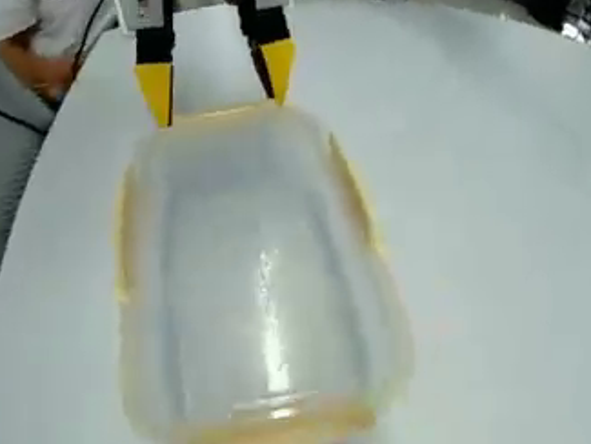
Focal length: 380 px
Quick one: point x=91, y=204 nearer the lens than point x=220, y=91?
Yes

Tell me which of point x=66, y=110 and point x=91, y=317 is more distant from the lens.
Point x=66, y=110

Which sits closer to the camera, point x=40, y=410 or point x=106, y=186, in this frame?
Point x=40, y=410

distance from camera to point x=179, y=88 (millimeters)?
390 millimetres

